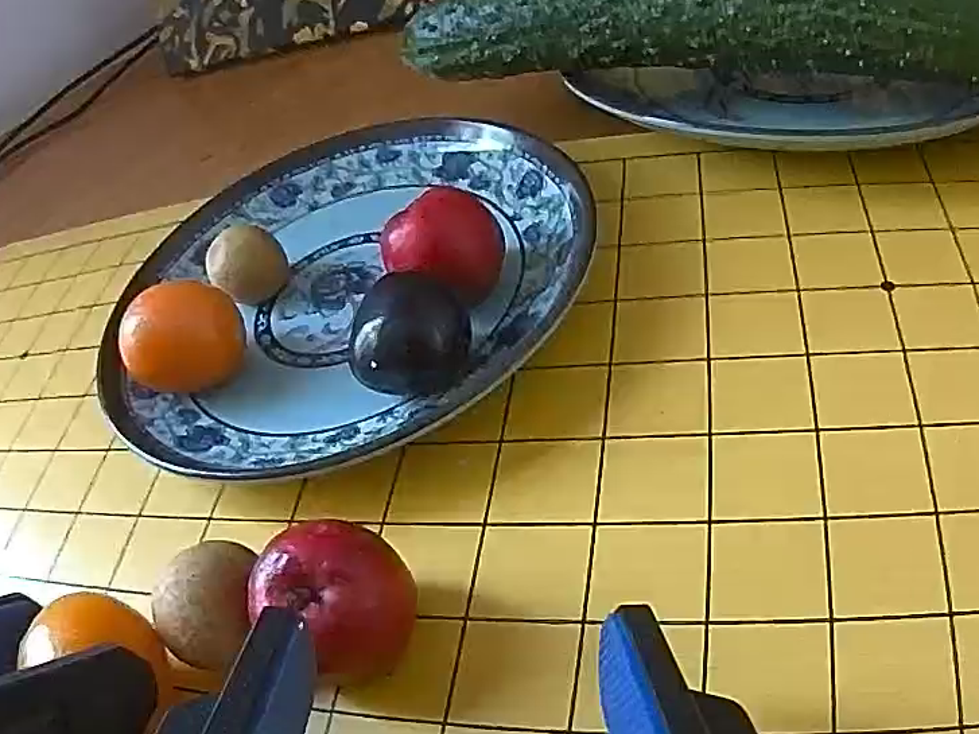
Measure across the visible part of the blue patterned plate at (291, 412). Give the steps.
Real span ≈ 14.4 cm
Edges: (110, 417), (583, 180)
Apparent span = √((583 - 110)² + (417 - 180)²) = 529 px
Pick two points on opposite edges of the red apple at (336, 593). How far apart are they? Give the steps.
Real span ≈ 3.1 cm
Edges: (271, 541), (404, 648)
Apparent span = √((404 - 271)² + (648 - 541)²) = 171 px
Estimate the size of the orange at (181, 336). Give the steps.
Real span ≈ 2.9 cm
Edges: (181, 280), (181, 392)
Apparent span = 392 - 280 = 112 px
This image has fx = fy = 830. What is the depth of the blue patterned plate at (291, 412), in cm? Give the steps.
Distance from the camera = focal length · real span / apparent span = 830 · 14.4 / 529 = 22.6 cm
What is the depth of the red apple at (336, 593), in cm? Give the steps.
Distance from the camera = focal length · real span / apparent span = 830 · 3.1 / 171 = 15.0 cm
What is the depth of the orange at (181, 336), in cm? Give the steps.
Distance from the camera = focal length · real span / apparent span = 830 · 2.9 / 112 = 21.5 cm
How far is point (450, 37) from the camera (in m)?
0.253
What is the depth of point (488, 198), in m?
0.244
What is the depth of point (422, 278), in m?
0.191
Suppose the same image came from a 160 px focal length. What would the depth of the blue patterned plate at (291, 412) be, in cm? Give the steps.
Distance from the camera = focal length · real span / apparent span = 160 · 14.4 / 529 = 4.4 cm
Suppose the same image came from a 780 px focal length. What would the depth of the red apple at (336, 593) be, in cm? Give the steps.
Distance from the camera = focal length · real span / apparent span = 780 · 3.1 / 171 = 14.1 cm
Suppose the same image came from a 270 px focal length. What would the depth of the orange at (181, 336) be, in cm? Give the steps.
Distance from the camera = focal length · real span / apparent span = 270 · 2.9 / 112 = 7.0 cm
